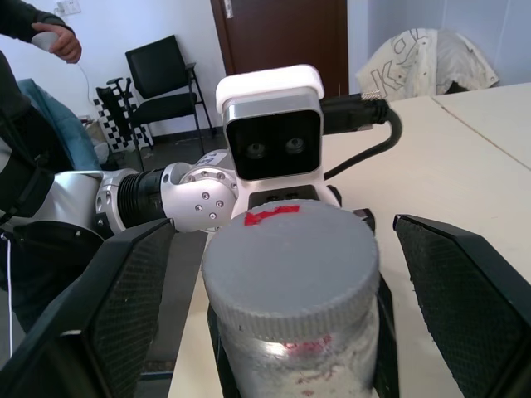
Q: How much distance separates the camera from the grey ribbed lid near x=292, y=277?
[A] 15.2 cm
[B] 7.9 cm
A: [B] 7.9 cm
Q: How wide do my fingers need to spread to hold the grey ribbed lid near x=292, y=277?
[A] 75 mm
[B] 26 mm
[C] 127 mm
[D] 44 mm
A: [D] 44 mm
